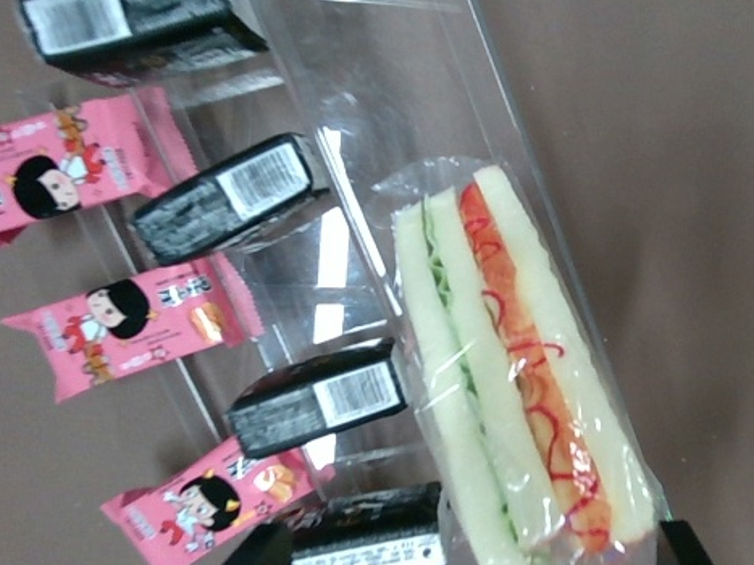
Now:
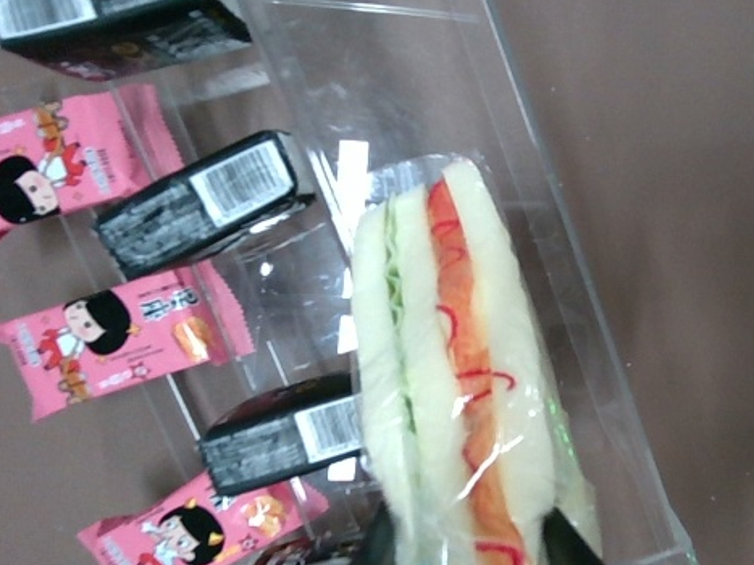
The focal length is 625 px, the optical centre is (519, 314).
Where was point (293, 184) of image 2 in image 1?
[309, 181]
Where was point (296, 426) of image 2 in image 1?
[315, 396]
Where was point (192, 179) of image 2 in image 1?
[219, 178]
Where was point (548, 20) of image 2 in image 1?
[527, 24]
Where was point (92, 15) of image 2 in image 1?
[127, 33]
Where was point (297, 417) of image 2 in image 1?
[316, 387]
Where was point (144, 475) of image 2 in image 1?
[156, 453]
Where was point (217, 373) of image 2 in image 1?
[223, 356]
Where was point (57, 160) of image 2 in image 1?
[77, 159]
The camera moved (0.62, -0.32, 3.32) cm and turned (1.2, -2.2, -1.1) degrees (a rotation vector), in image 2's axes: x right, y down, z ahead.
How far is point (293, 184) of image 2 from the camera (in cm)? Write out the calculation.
Match in image 1: (309, 181)
Lens distortion: small
Without the rotation = (309, 181) rotated by (-1.2, 2.2, 1.1) degrees = (339, 192)
Disparity in x = 339 - 293 = 46 px
Pixels from centre = 339 - 519 = -180 px
Depth = (focal length * move right - pixels from centre * move ahead) / disparity = (625 * 0.62 - (-180) * 3.32) / 46 = (387.5 - (-597.6)) / 46 = 985.1 / 46 = 21.4 cm
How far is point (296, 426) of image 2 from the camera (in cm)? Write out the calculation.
Match in image 1: (315, 396)
Lens distortion: small
Without the rotation = (315, 396) rotated by (-1.2, 2.2, 1.1) degrees = (339, 405)
Disparity in x = 339 - 296 = 43 px
Pixels from centre = 339 - 519 = -180 px
Depth = (focal length * move right - pixels from centre * move ahead) / disparity = (625 * 0.62 - (-180) * 3.32) / 43 = (387.5 - (-597.6)) / 43 = 985.1 / 43 = 22.9 cm
